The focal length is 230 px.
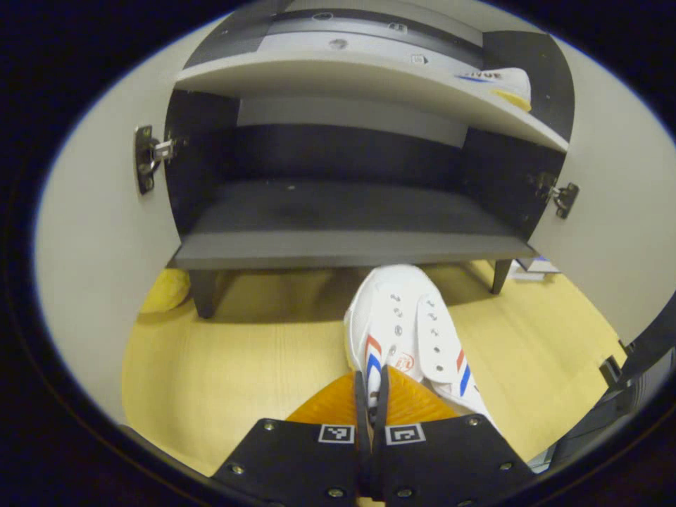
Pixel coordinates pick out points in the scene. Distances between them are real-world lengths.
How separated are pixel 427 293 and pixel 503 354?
0.685 feet

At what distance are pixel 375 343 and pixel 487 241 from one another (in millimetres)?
232

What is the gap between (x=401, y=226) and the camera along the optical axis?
26.6 centimetres

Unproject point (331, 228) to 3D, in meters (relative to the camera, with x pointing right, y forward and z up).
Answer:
(-0.008, 0.248, 0.031)

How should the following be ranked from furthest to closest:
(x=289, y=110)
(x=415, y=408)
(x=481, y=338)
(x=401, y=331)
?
(x=289, y=110) > (x=481, y=338) > (x=401, y=331) > (x=415, y=408)

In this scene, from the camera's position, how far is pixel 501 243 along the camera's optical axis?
0.26 m

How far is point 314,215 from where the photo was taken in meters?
0.27

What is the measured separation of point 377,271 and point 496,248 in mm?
177

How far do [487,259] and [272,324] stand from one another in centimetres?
29.8

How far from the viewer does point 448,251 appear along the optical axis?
0.23 meters

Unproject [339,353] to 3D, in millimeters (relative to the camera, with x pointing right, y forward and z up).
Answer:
(-2, 251, -138)

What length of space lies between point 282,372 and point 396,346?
0.15m

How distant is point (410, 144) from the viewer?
41.3 centimetres

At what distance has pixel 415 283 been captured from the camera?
0.20m

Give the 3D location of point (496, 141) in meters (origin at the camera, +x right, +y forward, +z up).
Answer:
(0.318, 0.325, 0.272)

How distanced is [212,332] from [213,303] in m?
0.06

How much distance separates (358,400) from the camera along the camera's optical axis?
8.9 cm

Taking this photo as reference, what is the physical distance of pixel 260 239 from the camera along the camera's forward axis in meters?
0.22

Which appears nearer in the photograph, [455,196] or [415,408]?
[415,408]

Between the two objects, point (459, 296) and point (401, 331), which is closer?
point (401, 331)

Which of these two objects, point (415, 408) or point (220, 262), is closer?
point (415, 408)

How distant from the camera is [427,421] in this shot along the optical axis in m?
0.06

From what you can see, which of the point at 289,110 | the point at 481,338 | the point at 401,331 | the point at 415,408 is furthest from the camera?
the point at 289,110
